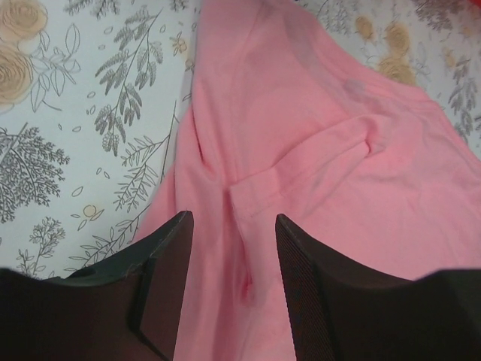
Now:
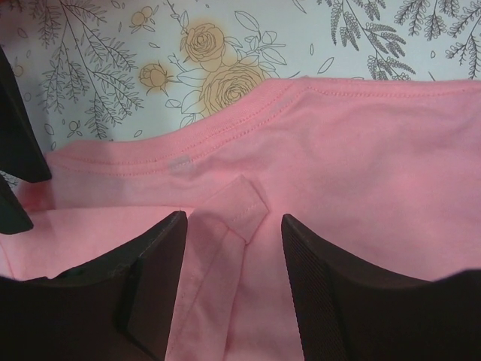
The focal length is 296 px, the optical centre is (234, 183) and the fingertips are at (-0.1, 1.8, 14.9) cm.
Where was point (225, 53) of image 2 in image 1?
[404, 55]
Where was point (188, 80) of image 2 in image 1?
[379, 49]
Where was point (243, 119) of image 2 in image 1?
[400, 94]
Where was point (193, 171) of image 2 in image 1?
[358, 96]
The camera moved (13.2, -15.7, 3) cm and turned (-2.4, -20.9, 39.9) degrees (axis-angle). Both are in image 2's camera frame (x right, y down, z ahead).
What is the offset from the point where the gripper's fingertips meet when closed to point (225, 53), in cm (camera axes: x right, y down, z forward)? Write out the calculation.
Match in image 1: (404, 55)
Lens distortion: small
Without the rotation = (404, 55) rotated by (2.4, 20.9, -39.9) degrees = (404, -140)
Disparity in y = -140 − 53 = -193 px
Pixels from centre = -140 − 183 = -323 px
Depth = (focal length × move down − pixels from centre × move ahead) ÷ disparity = (296 × (-15.7) − (-323) × 3) ÷ (-193) = (-4647.2 − (-969)) ÷ (-193) = -3678.2 ÷ (-193) = 19.1 cm
Right of the camera = (x − centre x) × depth ÷ focal length = (225 − 234) × 19.1 ÷ 296 = -0.6 cm
Down from the camera = (y − centre y) × depth ÷ focal length = (53 − 183) × 19.1 ÷ 296 = -8.4 cm
Offset = (right, down, depth) − fingertips = (-0.6, -8.4, 19.1) − (-0.1, 1.8, 14.9) = (-0.5, -10.2, 4.2) cm
Between the fingers? no
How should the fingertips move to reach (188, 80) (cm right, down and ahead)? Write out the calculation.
Match in image 1: (379, 49)
Lens distortion: small
Without the rotation = (379, 49) rotated by (2.4, 20.9, -39.9) degrees = (371, -114)
Disparity in y = -114 − 80 = -194 px
Pixels from centre = -114 − 183 = -297 px
Depth = (focal length × move down − pixels from centre × move ahead) ÷ disparity = (296 × (-15.7) − (-297) × 3) ÷ (-194) = (-4647.2 − (-891)) ÷ (-194) = -3756.2 ÷ (-194) = 19.4 cm
Right of the camera = (x − centre x) × depth ÷ focal length = (188 − 234) × 19.4 ÷ 296 = -3.0 cm
Down from the camera = (y − centre y) × depth ÷ focal length = (80 − 183) × 19.4 ÷ 296 = -6.8 cm
Offset = (right, down, depth) − fingertips = (-3.0, -6.8, 19.4) − (-0.1, 1.8, 14.9) = (-2.9, -8.6, 4.5) cm
Between the fingers? no
